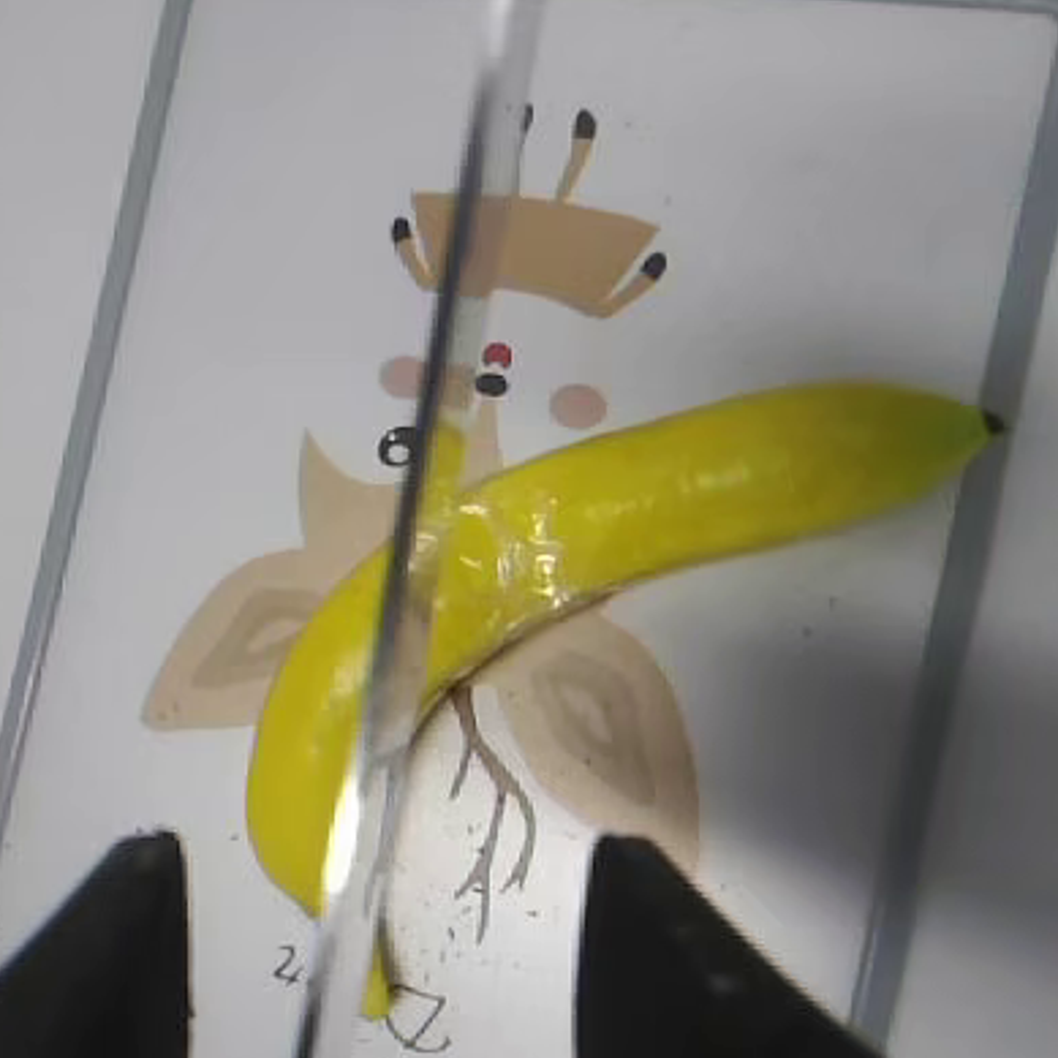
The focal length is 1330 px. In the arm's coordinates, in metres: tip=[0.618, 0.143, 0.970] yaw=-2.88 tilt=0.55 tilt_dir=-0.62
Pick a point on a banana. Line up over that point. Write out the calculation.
Banana: at (776, 466)
Where the gripper would land: (685, 780)
Offset right in the image ≈ 0.022 m
Offset up in the image ≈ 0.066 m
Image right, in the arm's axes = (cos(yaw), sin(yaw)) = (cos(-2.88), sin(-2.88)) = (-0.966, -0.259)
Image up, in the arm's axes = (-sin(yaw), cos(yaw)) = (0.259, -0.966)
Move = offset right × image right + offset up × image up = 0.022 × (-0.966, -0.259) + 0.066 × (0.259, -0.966) = (-0.004, -0.069) m
Target = tip + move = (0.618, 0.143) + (-0.004, -0.069) = (0.614, 0.074) m
Length of the move = √((-0.004)² + (-0.069)²) = 0.069 m
Lined up before moving (within 0.02 m)? 0.069 ≥ 0.02, so no
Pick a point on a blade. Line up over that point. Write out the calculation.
Blade: at (365, 820)
Where the gripper would land: (685, 780)
Offset right in the image ≈ -0.068 m
Offset up in the image ≈ -0.011 m
Image right, in the arm's axes = (cos(yaw), sin(yaw)) = (cos(-2.88), sin(-2.88)) = (-0.966, -0.259)
Image up, in the arm's axes = (-sin(yaw), cos(yaw)) = (0.259, -0.966)
Move = offset right × image right + offset up × image up = -0.068 × (-0.966, -0.259) + (-0.011) × (0.259, -0.966) = (0.063, 0.028) m
Target = tip + move = (0.618, 0.143) + (0.063, 0.028) = (0.681, 0.171) m
Length of the move = √(0.063² + 0.028²) = 0.069 m
Lined up before moving (within 0.02 m)? 0.069 ≥ 0.02, so no
